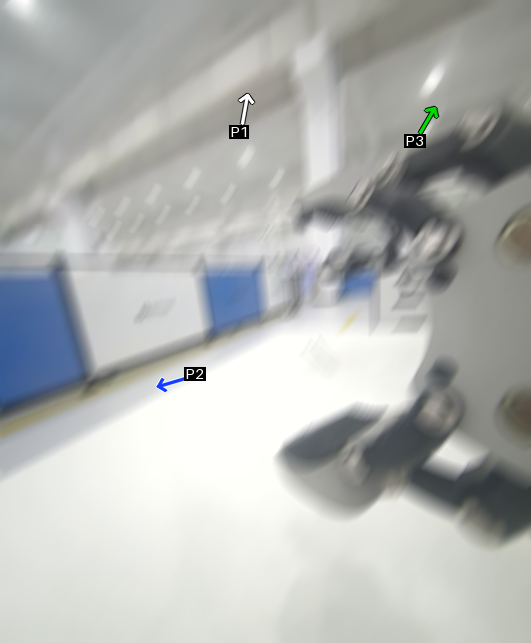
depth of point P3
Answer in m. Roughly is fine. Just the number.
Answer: 3.3
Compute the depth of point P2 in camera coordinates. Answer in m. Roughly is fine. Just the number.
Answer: 1.6
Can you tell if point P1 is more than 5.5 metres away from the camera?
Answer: no
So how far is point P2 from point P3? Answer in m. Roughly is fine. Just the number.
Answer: 5.1
